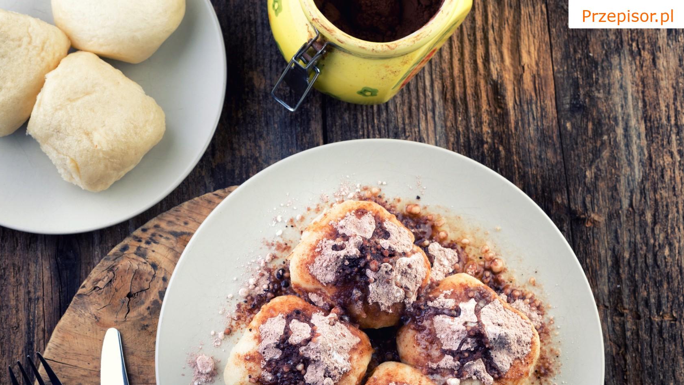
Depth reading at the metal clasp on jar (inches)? Approx. 15.4 inches
